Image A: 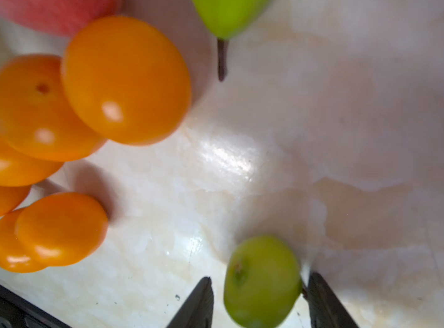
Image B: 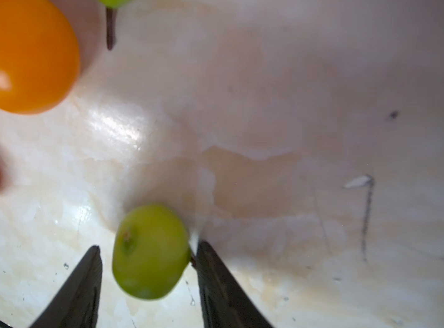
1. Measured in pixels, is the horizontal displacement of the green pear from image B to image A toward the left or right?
Right.
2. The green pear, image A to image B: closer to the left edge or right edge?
Left edge.
